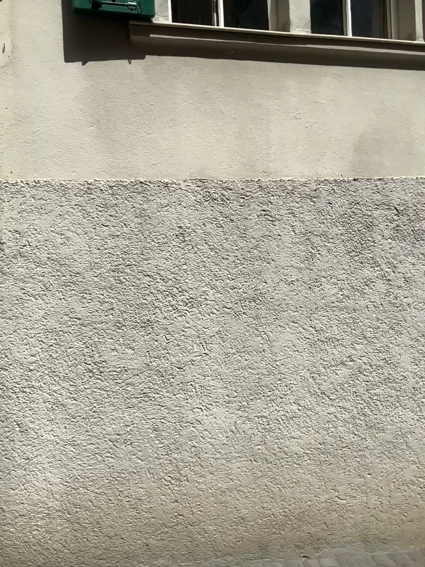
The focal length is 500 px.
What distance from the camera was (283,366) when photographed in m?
2.68

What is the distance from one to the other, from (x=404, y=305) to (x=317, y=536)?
4.50 ft

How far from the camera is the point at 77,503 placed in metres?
2.40

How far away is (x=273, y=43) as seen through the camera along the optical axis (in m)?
2.57

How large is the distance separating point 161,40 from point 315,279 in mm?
1443

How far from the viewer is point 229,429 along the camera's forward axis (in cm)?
260

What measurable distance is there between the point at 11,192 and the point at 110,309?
0.70 m

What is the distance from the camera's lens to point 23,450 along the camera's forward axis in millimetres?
2329

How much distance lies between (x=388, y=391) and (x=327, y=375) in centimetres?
40

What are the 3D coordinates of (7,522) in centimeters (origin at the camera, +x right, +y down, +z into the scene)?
(-95, 111, 232)

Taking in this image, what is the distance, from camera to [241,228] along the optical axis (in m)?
2.58

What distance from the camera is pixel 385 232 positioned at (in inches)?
110

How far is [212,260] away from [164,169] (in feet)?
1.69

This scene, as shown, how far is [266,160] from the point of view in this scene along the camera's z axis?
8.54 feet

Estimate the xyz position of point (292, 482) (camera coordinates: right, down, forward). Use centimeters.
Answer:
(43, 108, 271)

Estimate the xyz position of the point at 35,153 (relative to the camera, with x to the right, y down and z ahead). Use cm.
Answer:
(-82, -60, 230)

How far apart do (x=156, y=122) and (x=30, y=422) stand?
155cm

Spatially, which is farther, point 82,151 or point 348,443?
point 348,443

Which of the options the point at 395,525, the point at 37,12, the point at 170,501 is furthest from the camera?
the point at 395,525

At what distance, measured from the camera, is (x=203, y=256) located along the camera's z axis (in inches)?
99.6

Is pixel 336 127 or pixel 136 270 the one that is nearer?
pixel 136 270

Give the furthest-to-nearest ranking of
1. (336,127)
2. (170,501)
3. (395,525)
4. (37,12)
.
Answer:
1. (395,525)
2. (336,127)
3. (170,501)
4. (37,12)
